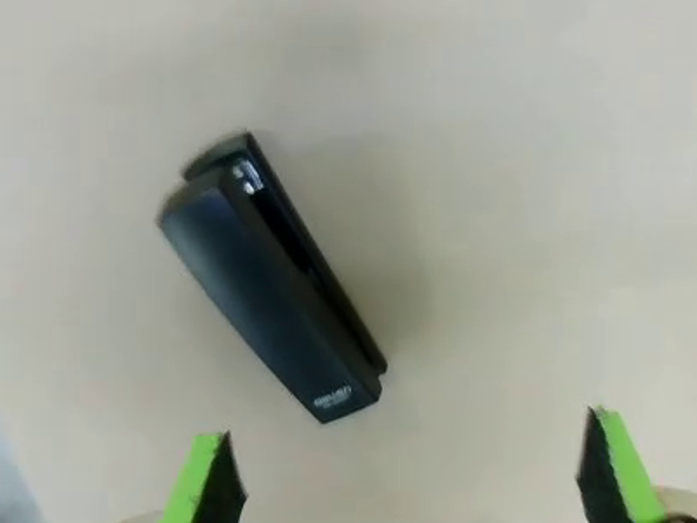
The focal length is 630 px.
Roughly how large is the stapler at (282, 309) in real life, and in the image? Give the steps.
True span ≈ 12.1 cm
Endpoints: (193, 160), (345, 415)
Span in pixels = √((345 - 193)² + (415 - 160)²) = 297 px
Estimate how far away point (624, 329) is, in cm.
26.7
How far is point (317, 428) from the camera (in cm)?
29.3
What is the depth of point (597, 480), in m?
0.120
